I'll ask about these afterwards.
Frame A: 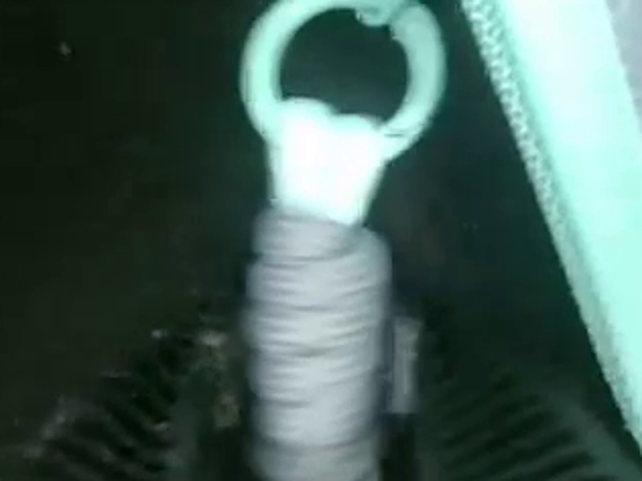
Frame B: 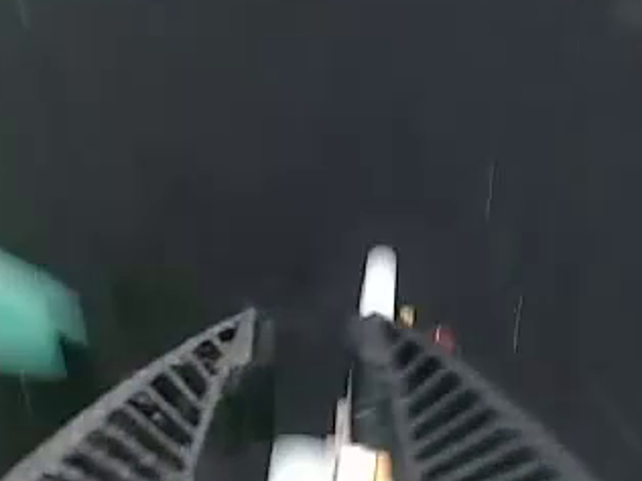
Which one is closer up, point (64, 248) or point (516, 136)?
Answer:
point (64, 248)
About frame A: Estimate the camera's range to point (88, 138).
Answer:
115 millimetres
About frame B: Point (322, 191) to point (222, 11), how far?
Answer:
96 millimetres
